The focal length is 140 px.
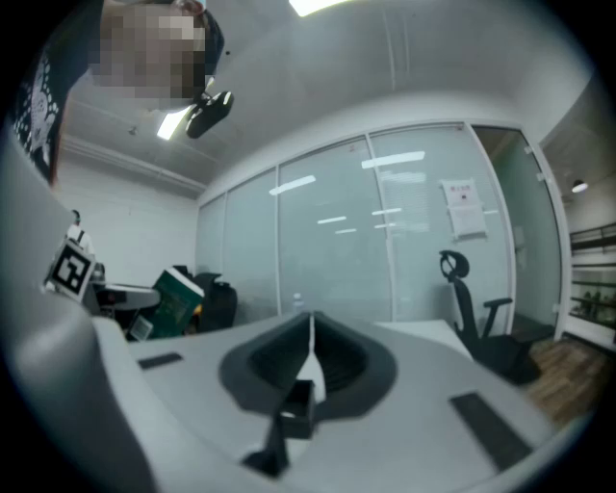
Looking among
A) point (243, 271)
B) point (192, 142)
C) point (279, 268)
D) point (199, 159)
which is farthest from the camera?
point (199, 159)

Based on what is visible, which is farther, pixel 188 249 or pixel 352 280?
pixel 188 249

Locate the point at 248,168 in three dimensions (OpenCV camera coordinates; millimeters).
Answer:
(-970, -1181, 1962)

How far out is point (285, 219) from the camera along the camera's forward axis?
1529mm

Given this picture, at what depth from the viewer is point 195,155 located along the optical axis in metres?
2.242

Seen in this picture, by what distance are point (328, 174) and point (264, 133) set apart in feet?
5.036

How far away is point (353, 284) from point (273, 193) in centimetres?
134.2

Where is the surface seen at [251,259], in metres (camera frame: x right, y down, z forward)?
(-0.742, 0.179, 1.694)

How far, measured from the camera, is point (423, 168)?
38.00 inches

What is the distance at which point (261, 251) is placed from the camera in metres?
1.635

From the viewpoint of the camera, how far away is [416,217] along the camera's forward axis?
38.61 inches

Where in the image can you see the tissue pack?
[176, 301]

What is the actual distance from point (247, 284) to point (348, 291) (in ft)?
4.054

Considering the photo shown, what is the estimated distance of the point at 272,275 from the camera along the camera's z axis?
152.4cm

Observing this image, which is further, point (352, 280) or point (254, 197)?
point (254, 197)

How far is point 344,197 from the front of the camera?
1.261 meters

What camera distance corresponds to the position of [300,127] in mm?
1595

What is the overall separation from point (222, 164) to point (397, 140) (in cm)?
295.7
